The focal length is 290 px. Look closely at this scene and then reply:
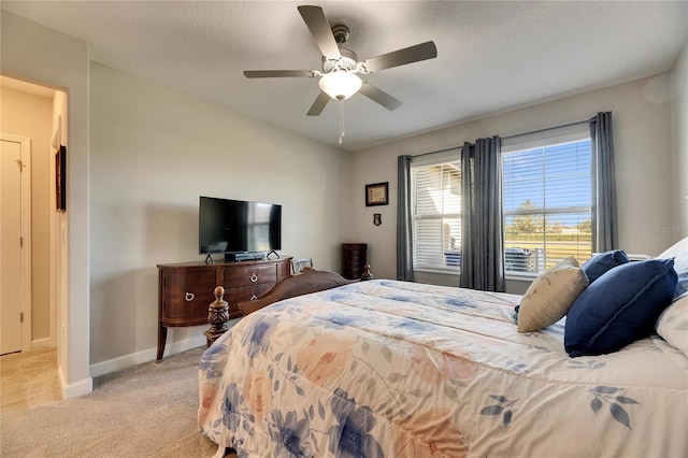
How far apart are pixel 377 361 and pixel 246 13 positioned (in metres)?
2.18

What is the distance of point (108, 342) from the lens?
2525 mm

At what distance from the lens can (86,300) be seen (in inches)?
85.3

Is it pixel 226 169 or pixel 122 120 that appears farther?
pixel 226 169

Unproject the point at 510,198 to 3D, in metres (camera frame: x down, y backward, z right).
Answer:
(-0.37, -3.48, 1.99)

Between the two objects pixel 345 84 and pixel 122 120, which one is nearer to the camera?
pixel 345 84

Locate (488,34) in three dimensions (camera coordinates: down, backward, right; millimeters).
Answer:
(-1390, -2088, 1036)

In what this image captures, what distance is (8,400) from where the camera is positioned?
205 cm

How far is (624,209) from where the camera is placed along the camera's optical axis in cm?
279

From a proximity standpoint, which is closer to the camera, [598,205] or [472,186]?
[598,205]

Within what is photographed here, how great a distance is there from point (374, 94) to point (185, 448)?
103 inches

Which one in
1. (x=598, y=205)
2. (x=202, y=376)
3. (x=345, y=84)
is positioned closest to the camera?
(x=202, y=376)

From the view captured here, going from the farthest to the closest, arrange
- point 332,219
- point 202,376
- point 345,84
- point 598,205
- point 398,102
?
1. point 332,219
2. point 598,205
3. point 398,102
4. point 345,84
5. point 202,376

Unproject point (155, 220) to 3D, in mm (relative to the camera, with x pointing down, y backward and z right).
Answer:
(-78, -2822, -1827)

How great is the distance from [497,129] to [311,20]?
112 inches

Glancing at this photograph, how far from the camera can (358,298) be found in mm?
1840

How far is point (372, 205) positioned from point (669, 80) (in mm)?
3371

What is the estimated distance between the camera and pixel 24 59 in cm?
192

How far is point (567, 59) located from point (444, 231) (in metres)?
2.26

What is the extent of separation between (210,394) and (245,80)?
8.41ft

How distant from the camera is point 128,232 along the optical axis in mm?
2654

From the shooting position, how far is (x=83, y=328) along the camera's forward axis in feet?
7.06

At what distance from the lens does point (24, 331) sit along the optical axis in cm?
290
